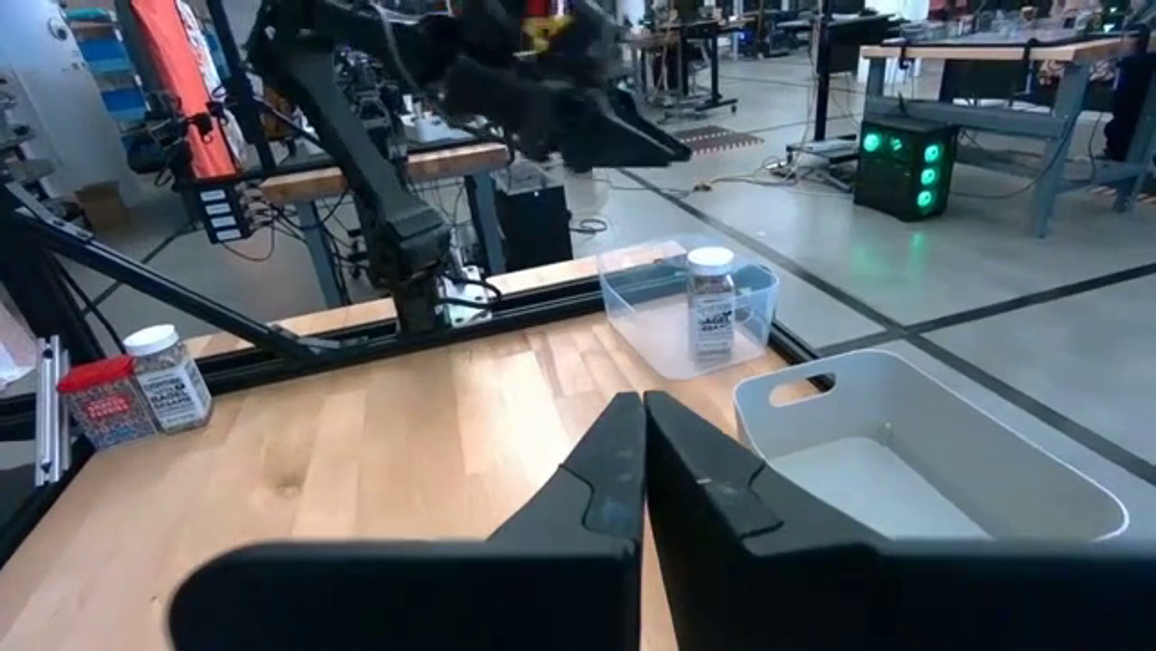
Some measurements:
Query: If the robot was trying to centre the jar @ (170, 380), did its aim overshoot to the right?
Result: yes
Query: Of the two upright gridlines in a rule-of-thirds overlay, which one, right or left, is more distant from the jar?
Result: right
